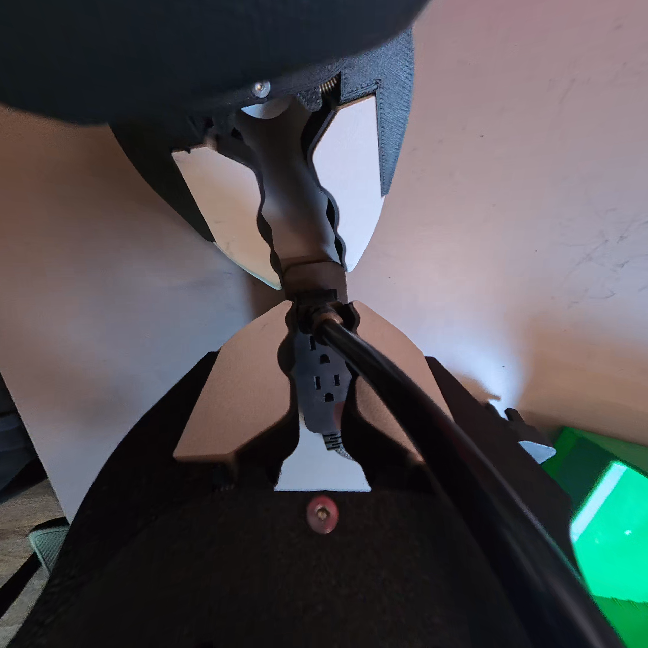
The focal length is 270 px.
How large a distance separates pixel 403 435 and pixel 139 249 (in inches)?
7.54

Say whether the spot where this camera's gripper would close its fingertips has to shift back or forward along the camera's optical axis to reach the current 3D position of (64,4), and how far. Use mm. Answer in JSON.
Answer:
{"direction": "back", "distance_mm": 113}

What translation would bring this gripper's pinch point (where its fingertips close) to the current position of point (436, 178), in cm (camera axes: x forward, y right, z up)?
(3.2, 7.3, 8.6)

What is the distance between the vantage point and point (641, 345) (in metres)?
0.220

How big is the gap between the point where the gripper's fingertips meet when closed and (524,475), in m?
0.104

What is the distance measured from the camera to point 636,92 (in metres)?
0.170

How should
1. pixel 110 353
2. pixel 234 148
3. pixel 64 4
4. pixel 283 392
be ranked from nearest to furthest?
pixel 64 4 → pixel 283 392 → pixel 234 148 → pixel 110 353

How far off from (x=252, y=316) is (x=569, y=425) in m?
0.284

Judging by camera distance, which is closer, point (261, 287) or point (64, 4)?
point (64, 4)

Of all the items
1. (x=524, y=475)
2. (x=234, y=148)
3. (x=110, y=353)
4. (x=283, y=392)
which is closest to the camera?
(x=524, y=475)

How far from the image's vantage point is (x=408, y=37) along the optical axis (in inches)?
3.27

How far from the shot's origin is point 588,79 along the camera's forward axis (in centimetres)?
16.6

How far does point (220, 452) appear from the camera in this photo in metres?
0.064

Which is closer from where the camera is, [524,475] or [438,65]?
[524,475]

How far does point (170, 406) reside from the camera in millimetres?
75

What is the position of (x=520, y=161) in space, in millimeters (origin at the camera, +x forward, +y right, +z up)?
(177, 128, 106)

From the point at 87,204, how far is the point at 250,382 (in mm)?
174

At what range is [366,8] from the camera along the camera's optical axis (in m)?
0.030

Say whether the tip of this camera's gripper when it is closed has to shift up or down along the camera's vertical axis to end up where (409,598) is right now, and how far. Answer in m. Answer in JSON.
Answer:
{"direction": "down", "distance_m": 0.049}

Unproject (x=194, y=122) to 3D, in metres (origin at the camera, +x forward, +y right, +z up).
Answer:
(0.090, -0.043, 0.067)

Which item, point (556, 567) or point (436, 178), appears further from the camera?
point (436, 178)

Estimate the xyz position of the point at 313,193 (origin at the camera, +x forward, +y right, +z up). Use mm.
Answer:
(174, -7, 83)

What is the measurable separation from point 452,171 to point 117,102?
193mm

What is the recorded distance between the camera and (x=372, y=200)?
0.126m

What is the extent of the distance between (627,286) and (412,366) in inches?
9.28

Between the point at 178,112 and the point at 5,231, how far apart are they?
0.170m

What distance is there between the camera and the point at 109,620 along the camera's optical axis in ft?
0.126
